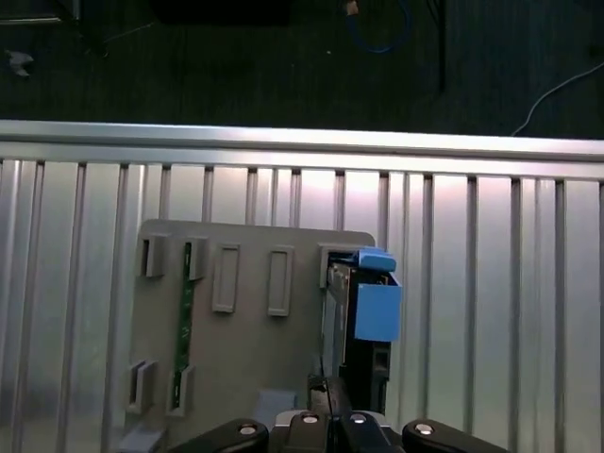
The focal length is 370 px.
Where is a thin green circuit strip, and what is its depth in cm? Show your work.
Pixel: (185, 307)
Endpoints: (178, 407), (190, 243)
Size in pixels = √((190 − 178)² + (407 − 243)²) = 164 px
Real size ≈ 13.3 cm
Distance from the camera = focal length × real size / size in pixels = 370 × 13.3 / 164 = 30.0 cm
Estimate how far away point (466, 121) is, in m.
1.147
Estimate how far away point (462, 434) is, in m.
0.102
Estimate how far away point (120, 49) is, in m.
1.172
